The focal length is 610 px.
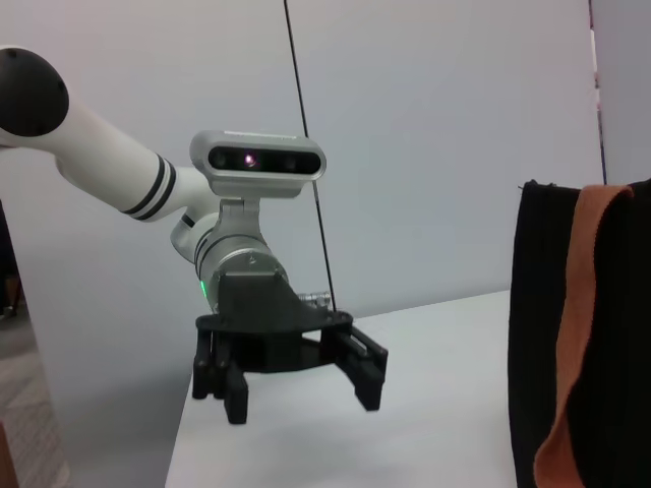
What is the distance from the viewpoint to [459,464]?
44.6 cm

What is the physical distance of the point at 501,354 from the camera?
0.638 metres

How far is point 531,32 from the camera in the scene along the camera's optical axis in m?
0.832

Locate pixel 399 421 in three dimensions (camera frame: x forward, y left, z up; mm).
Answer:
(525, -57, -150)

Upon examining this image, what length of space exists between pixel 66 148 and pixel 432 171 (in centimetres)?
51.3

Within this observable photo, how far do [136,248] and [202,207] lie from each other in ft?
0.943

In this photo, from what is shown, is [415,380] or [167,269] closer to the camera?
[415,380]

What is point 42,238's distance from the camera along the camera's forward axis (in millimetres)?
798

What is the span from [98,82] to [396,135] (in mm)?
386

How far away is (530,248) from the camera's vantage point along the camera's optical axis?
0.330 meters

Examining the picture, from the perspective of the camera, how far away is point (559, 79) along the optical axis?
0.848 metres

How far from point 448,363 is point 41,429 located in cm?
169.7

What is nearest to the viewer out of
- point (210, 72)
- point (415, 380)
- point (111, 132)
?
point (111, 132)

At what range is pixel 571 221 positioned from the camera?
12.12 inches

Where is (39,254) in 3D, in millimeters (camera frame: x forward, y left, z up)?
(800, 377, -12)

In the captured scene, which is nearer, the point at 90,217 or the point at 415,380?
the point at 415,380

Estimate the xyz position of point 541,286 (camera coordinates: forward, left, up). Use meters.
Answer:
(0.324, -0.110, -0.021)

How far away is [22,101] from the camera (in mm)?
414

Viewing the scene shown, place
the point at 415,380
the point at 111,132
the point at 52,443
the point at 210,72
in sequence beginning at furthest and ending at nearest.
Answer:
the point at 52,443, the point at 210,72, the point at 415,380, the point at 111,132

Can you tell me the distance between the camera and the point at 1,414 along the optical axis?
2098 mm

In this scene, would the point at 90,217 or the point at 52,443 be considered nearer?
the point at 90,217

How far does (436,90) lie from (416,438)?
50.0cm

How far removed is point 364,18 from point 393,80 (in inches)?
3.39
